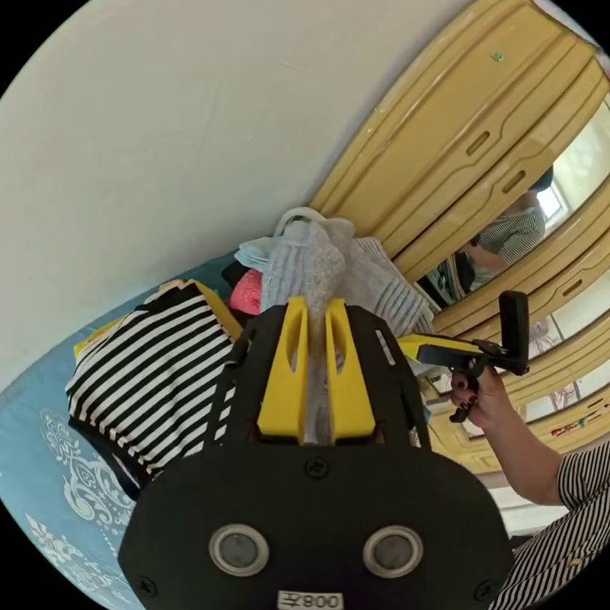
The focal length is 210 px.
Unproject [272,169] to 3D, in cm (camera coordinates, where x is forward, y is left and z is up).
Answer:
(57.9, 10.6, 41.6)

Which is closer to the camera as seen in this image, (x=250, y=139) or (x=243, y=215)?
(x=250, y=139)

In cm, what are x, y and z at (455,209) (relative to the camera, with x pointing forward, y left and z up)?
(53.8, -48.0, 31.0)

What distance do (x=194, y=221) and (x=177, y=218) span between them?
0.06 metres

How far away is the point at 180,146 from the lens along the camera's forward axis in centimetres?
32.7

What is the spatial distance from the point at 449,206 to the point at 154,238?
88.9 centimetres

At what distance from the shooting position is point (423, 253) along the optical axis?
68.6 centimetres

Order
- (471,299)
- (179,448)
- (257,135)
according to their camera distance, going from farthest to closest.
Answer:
(471,299) > (257,135) > (179,448)

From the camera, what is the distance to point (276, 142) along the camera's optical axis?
0.49m

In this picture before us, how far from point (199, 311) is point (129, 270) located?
330mm

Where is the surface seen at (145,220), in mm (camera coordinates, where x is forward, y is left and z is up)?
(412, 387, 202)

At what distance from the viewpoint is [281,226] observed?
0.85 metres

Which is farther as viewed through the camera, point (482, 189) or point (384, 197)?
point (384, 197)

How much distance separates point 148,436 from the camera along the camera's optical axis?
271mm

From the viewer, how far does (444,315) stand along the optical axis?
2.512 feet

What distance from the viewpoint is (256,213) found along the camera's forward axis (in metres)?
0.72

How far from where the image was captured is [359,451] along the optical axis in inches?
1.95

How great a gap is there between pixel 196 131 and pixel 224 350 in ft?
1.49

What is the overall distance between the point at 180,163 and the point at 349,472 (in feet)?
1.81

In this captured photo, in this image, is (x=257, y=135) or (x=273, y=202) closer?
(x=257, y=135)

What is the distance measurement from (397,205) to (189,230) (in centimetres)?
68.0

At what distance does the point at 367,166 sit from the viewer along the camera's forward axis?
0.65m

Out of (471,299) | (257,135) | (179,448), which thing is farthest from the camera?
(471,299)
